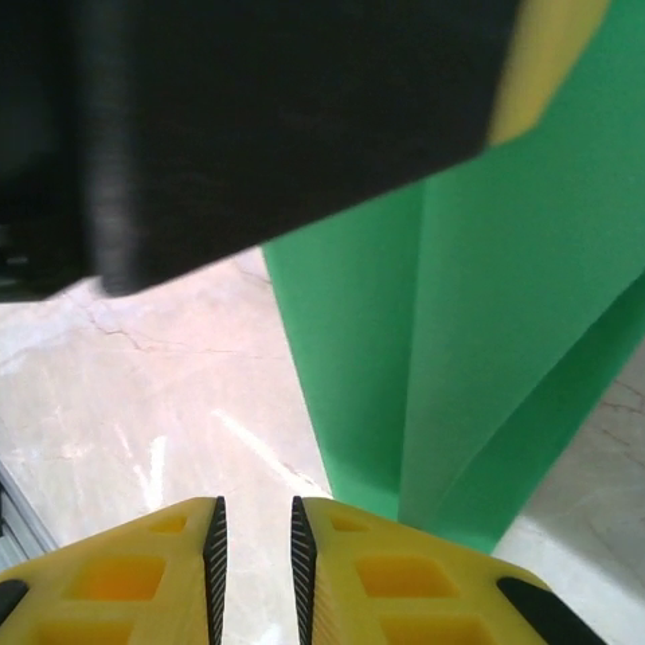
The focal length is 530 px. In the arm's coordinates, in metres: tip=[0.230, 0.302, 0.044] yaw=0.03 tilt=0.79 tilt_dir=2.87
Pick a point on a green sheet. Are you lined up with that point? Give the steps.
Green sheet: at (464, 312)
Spot straight below the gripper: (344, 468)
Error right in the picture ≈ 0.024 m
Error up in the picture ≈ 0.037 m
Picture right, in the arm's axes = (cos(yaw), sin(yaw)) = (cos(0.03), sin(0.03)) = (1.000, 0.030)
Picture up, in the arm's axes = (-sin(yaw), cos(yaw)) = (-0.030, 1.000)
Move = error right · picture right + error up · picture up = 0.024 · (1.000, 0.030) + 0.037 · (-0.030, 1.000) = (0.023, 0.038) m
New position = tip + move = (0.230, 0.302) + (0.023, 0.038) = (0.253, 0.340) m
Distance to move = √(0.023² + 0.038²) = 0.044 m
Lined up (within 0.02 m)? 0.044 ≥ 0.02, so no
